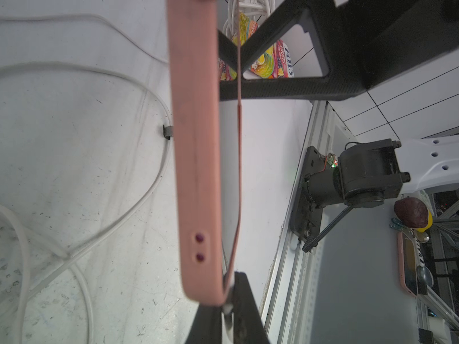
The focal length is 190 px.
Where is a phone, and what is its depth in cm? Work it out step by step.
Pixel: (406, 245)
Endpoints: (406, 234), (408, 292)
Apparent size = sqrt((408 - 406)^2 + (292 - 234)^2) = 58 px
Physical size ≈ 15.9 cm
Distance = focal length * physical size / apparent size = 190 * 15.9 / 58 = 52.1 cm
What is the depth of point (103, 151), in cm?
21.0
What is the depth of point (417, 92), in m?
0.473
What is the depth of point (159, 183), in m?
0.236
